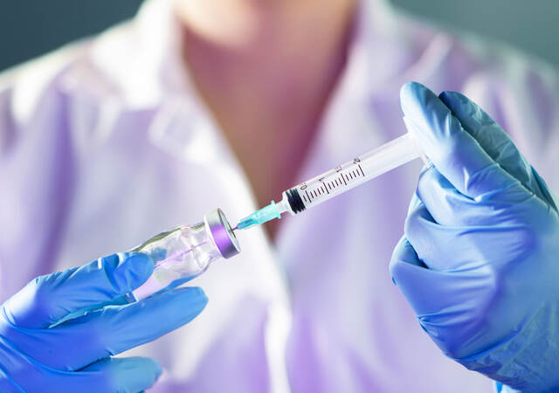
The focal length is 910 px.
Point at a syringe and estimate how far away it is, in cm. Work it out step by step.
Location: (340, 179)
Edges: (235, 228), (415, 142)
Size in pixels = √((415 - 235)² + (228 - 142)²) = 199 px
True size ≈ 8.2 cm
Distance = focal length · true size / size in pixels = 910 · 8.2 / 199 = 37.5 cm
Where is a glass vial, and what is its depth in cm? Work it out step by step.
Location: (186, 252)
Edges: (126, 296), (230, 225)
Size in pixels = √((230 - 126)² + (296 - 225)²) = 126 px
True size ≈ 5.1 cm
Distance = focal length · true size / size in pixels = 910 · 5.1 / 126 = 36.8 cm
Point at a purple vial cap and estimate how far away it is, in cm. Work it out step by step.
Location: (222, 233)
Edges: (210, 211), (233, 255)
Size in pixels = √((233 - 210)² + (255 - 211)²) = 50 px
True size ≈ 1.9 cm
Distance = focal length · true size / size in pixels = 910 · 1.9 / 50 = 34.6 cm
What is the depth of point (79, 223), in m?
0.47
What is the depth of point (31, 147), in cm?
47.9
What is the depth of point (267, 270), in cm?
45.4
